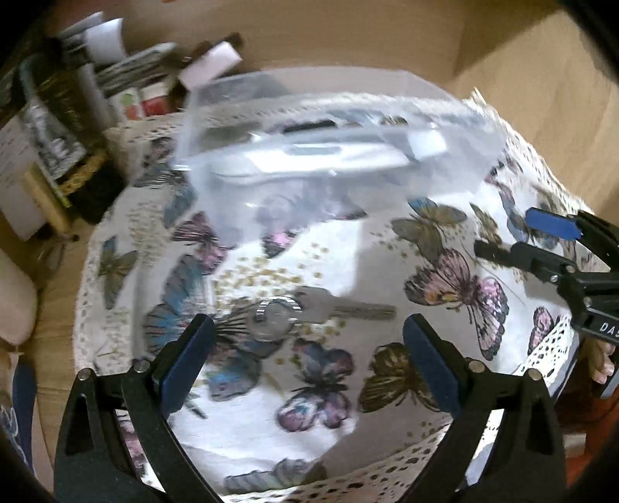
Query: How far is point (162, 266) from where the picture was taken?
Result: Estimated at 14.1 cm.
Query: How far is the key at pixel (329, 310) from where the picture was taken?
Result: Estimated at 13.2 cm.
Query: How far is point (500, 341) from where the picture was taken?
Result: Estimated at 11.6 cm.
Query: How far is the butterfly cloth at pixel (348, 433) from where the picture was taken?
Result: Estimated at 9.2 cm.
